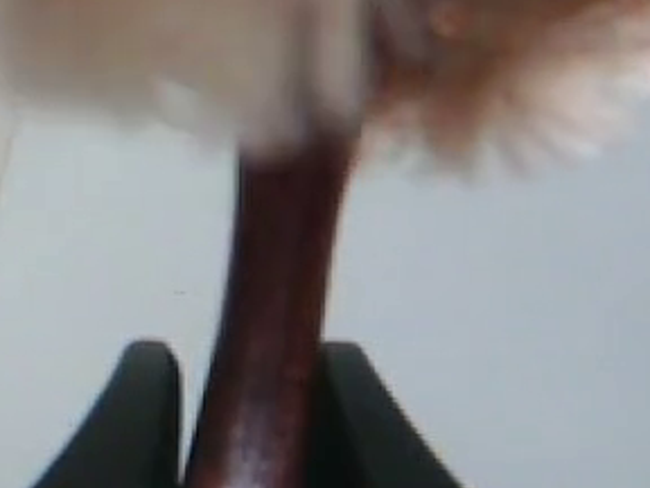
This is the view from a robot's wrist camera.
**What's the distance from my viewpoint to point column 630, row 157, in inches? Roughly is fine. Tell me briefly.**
About 19 inches from the camera.

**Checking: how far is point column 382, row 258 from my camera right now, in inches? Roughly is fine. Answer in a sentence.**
The depth is 21 inches.

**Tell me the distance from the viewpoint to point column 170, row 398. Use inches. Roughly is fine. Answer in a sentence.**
Point column 170, row 398 sits about 4 inches away.

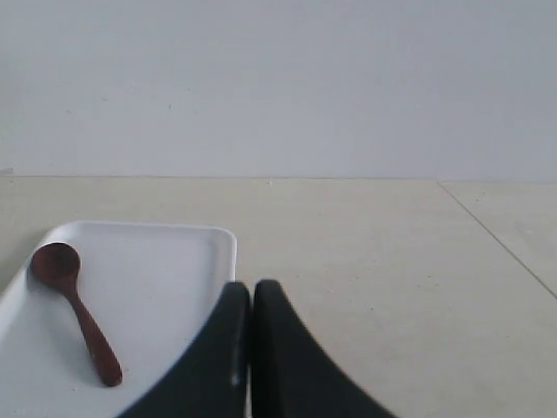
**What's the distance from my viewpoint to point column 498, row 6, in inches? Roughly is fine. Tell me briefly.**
About 24 inches from the camera.

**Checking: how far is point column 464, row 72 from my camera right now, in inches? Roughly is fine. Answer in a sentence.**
The depth is 26 inches.

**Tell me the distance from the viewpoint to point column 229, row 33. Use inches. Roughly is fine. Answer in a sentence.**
Point column 229, row 33 sits about 23 inches away.

